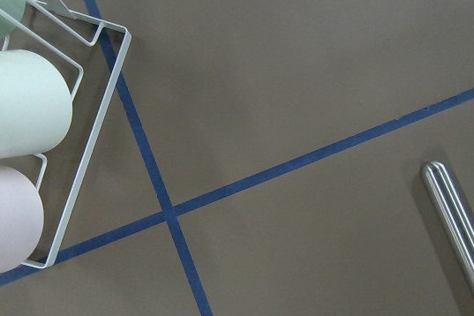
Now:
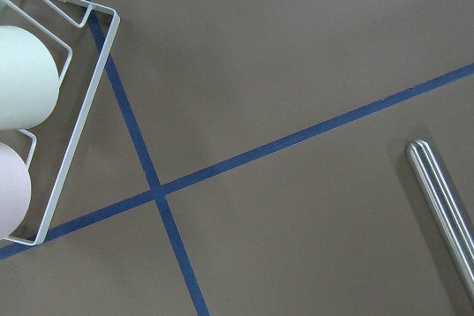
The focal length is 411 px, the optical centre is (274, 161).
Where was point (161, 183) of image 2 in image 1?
[173, 204]
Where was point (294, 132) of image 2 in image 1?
[307, 153]
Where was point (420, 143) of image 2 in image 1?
[436, 165]
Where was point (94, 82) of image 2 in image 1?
[105, 102]
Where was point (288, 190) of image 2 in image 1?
[301, 211]
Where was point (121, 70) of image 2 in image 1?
[132, 88]
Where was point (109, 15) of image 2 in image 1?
[121, 33]
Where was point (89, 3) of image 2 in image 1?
[100, 21]
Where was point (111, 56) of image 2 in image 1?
[122, 74]
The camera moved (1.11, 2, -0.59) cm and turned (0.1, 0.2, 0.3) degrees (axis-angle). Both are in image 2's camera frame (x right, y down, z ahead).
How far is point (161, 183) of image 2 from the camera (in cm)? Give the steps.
In image 1: (173, 204)
Lens distortion: small
With the camera's turn undone = (173, 204) rotated by (-0.1, -0.2, -0.3) degrees = (172, 205)
Parallax in y = 205 − 183 = 22 px
Pixels from centre = 205 − 161 = 44 px
Depth = (focal length × move down − pixels from centre × move ahead) / parallax = (411 × 2 − 44 × (-0.59)) / 22 = (822 − (-25.96)) / 22 = 847.96 / 22 = 38.5 cm
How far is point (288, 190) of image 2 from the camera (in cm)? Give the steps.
In image 1: (301, 211)
Lens distortion: small
With the camera's turn undone = (301, 211) rotated by (-0.1, -0.2, -0.3) degrees = (300, 212)
Parallax in y = 212 − 190 = 22 px
Pixels from centre = 212 − 161 = 51 px
Depth = (focal length × move down − pixels from centre × move ahead) / parallax = (411 × 2 − 51 × (-0.59)) / 22 = (822 − (-30.09)) / 22 = 852.09 / 22 = 38.7 cm
